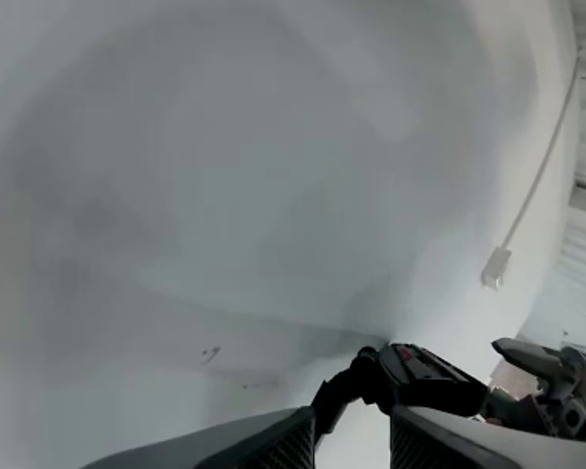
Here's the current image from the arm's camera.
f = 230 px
Check if the point at (336, 273) is closer to camera than the point at (153, 202). Write 1 for yes and 0 for no.
0
the point at (145, 286) further than 34 centimeters from cam
Write 1 for yes and 0 for no.
0
What's the depth of the point at (336, 97) in this frame? In cm, please.
Around 19.8 centimeters.
What distance separates the point at (158, 273) from the camera? In cm, please.
It's 17.5 centimeters away.
What's the depth of the point at (528, 332) in this frame? In cm, please.
271.4 centimeters.
Length of the straight line joining the point at (336, 273) and the point at (153, 202)? In cm, please.
~18.2 centimeters
Is the point at (159, 395) out past 10 centimeters from the camera? Write 1 for yes and 0 for no.
1
Tell me how far it is between the point at (159, 395) and the point at (528, 332). In cm, please.
approx 542.1 centimeters
